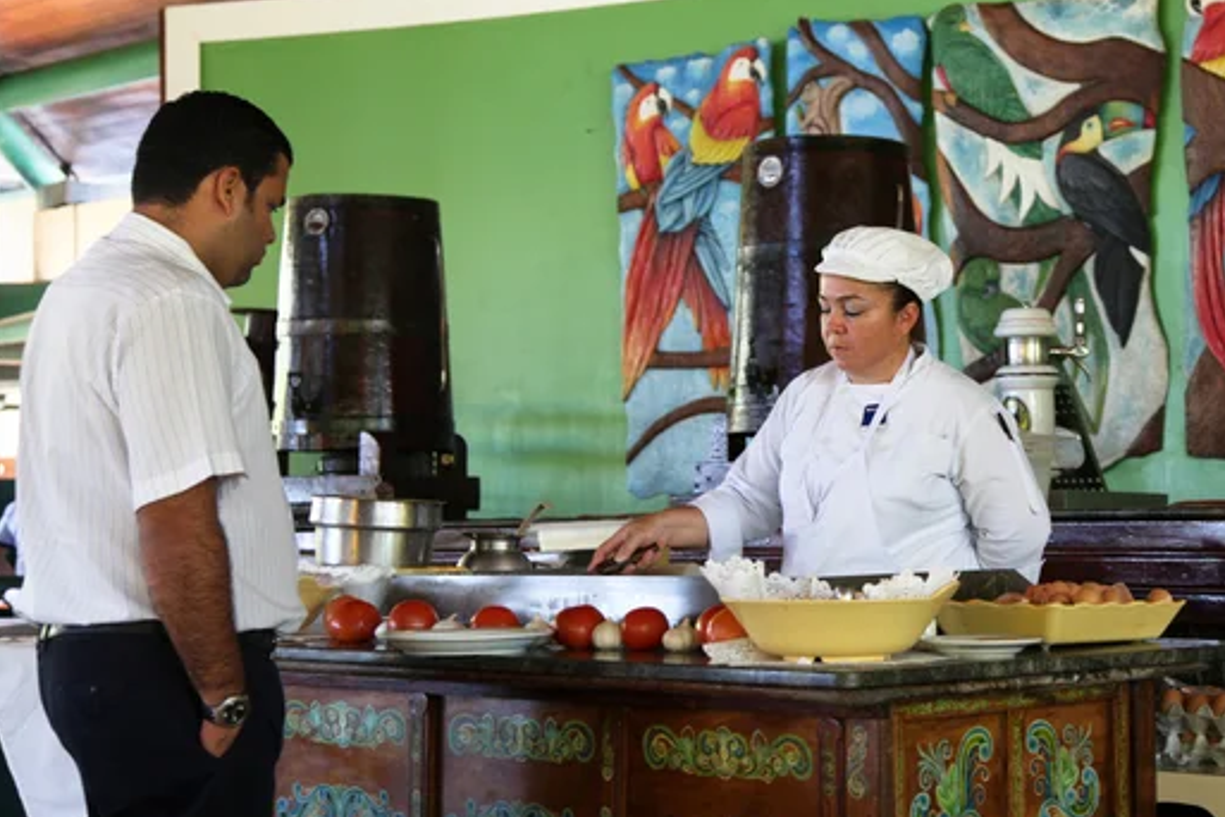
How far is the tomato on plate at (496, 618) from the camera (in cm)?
354.8
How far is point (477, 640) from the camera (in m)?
3.38
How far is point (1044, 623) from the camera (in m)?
3.37
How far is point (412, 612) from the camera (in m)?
3.65
